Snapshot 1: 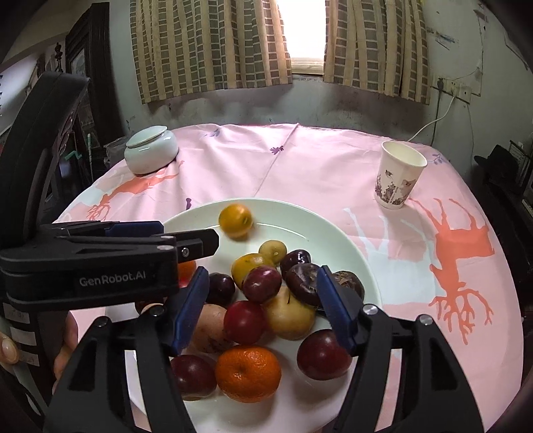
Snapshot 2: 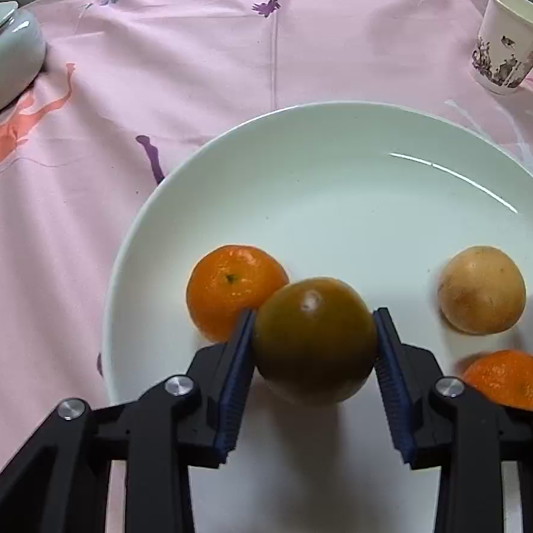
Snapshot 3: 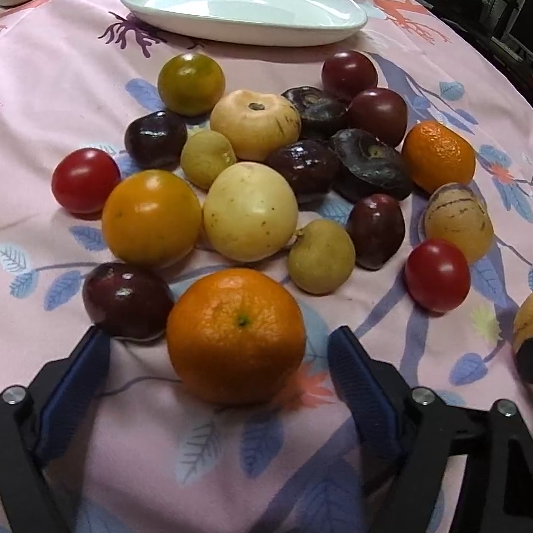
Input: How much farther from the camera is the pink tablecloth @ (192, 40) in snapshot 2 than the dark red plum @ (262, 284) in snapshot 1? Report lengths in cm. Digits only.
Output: 16.6
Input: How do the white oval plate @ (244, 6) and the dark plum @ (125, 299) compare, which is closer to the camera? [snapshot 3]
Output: dark plum
